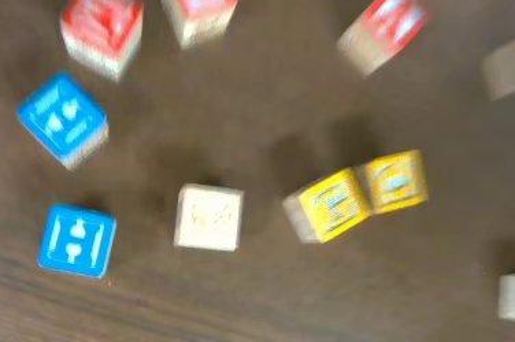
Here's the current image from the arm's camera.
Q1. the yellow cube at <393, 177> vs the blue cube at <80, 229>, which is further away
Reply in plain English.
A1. I think the yellow cube.

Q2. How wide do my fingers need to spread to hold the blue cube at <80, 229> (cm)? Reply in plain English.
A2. I'd put it at 3.2 centimetres.

